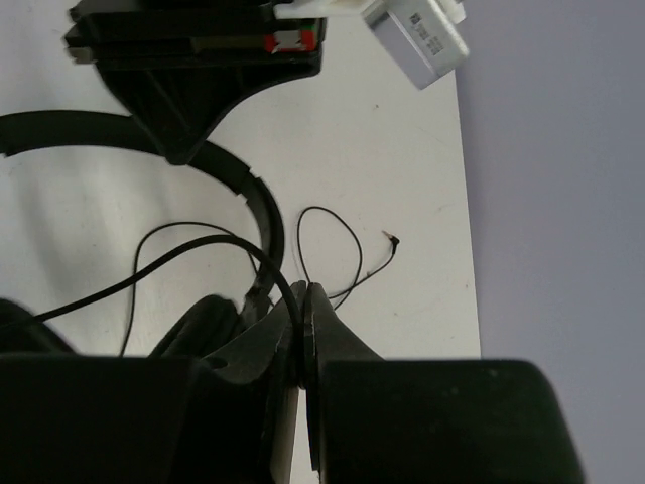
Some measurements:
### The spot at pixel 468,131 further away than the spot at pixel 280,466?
Yes.

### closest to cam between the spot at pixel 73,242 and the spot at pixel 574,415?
The spot at pixel 73,242.

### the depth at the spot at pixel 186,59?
0.163 metres.

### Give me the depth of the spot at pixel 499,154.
0.552 metres.

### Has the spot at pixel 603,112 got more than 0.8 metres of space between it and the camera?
No.

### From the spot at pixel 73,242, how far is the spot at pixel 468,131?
0.524 metres.

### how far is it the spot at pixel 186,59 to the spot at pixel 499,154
0.498 metres.

